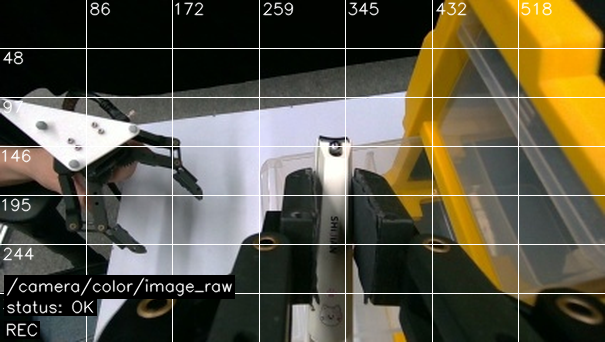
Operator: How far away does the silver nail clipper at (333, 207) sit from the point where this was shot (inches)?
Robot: 3.7 inches.
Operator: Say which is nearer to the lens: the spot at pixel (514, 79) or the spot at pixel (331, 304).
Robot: The spot at pixel (331, 304).
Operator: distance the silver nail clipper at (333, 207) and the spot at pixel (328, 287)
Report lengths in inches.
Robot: 0.9 inches.
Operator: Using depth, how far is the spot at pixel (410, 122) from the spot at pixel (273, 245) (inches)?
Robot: 6.8 inches.
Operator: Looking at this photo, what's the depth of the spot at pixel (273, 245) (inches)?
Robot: 2.7 inches.
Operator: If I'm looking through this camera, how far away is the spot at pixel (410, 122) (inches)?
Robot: 8.4 inches.
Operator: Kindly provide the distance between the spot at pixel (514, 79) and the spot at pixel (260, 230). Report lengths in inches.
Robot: 13.2 inches.
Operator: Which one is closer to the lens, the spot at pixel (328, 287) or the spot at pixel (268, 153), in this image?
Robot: The spot at pixel (328, 287).
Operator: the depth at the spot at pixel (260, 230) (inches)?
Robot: 15.9 inches.
